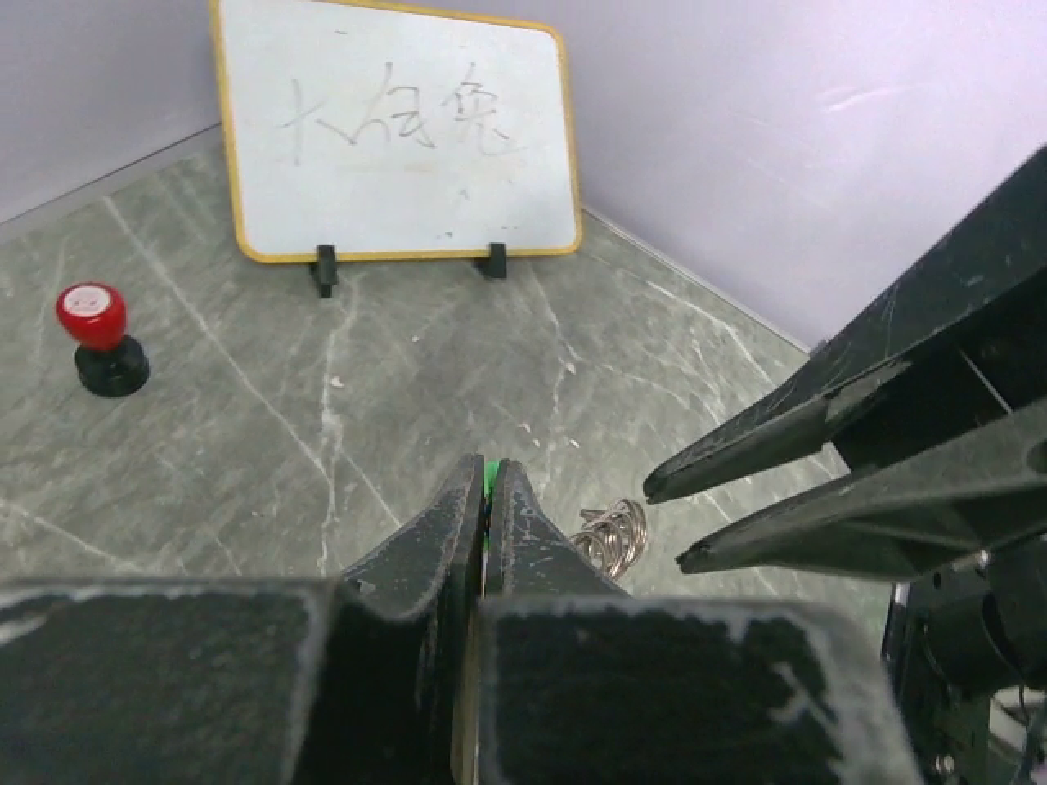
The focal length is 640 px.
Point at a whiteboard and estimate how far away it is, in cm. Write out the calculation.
Position in the image: (398, 131)
Opposite edges: (224, 131), (569, 123)
Apparent size = √((569 − 224)² + (131 − 123)²) = 345 px
Actual size ≈ 29.6 cm
Distance = focal length × actual size / apparent size = 640 × 29.6 / 345 = 54.9 cm
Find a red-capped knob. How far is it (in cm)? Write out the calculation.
Position in the image: (92, 309)
Opposite edges: (90, 283), (90, 349)
Apparent size = 349 − 283 = 66 px
Actual size ≈ 3.9 cm
Distance = focal length × actual size / apparent size = 640 × 3.9 / 66 = 37.8 cm
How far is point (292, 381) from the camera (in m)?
0.466
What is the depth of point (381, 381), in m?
0.489
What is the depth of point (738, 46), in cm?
56.3
